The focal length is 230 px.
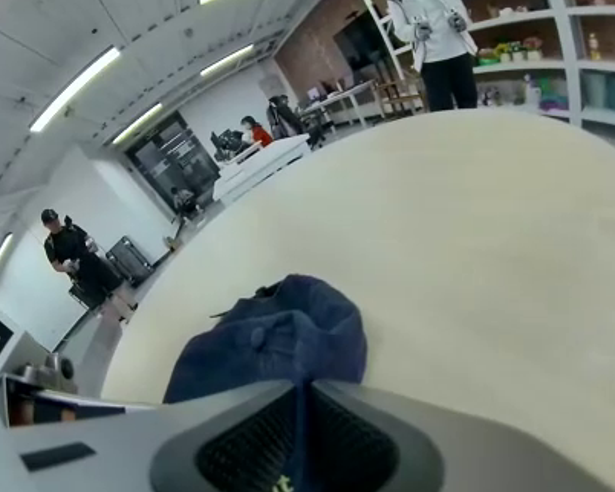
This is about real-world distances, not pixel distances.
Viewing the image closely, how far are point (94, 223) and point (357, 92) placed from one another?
5297 mm

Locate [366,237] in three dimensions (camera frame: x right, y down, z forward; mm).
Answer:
(72, -11, 278)

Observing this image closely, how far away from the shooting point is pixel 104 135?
361.7 cm

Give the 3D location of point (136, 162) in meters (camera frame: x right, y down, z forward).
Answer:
(-4.265, -2.178, 4.958)

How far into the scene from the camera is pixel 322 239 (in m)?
0.327

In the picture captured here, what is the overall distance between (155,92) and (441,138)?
18.442 feet

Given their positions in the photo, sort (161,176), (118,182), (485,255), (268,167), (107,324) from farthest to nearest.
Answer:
1. (161,176)
2. (118,182)
3. (107,324)
4. (268,167)
5. (485,255)

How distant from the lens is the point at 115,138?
3.942m

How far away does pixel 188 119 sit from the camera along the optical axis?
5081mm

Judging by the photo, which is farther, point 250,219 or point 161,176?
point 161,176

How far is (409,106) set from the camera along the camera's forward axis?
3.038 meters

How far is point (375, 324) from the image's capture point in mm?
180

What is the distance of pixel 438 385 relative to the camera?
119 millimetres

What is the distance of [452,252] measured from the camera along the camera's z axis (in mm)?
194

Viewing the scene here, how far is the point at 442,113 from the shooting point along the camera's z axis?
518 mm

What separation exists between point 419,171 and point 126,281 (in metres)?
5.291

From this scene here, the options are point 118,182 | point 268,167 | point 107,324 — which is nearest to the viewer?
point 268,167

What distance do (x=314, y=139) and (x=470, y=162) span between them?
3.339 m

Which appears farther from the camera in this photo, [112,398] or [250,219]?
[250,219]

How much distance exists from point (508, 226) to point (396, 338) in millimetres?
152

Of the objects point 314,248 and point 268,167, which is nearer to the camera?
point 314,248

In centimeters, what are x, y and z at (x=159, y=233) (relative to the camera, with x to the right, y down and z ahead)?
(-294.8, -30.2, 419.2)

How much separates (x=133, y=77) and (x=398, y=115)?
432.0 centimetres
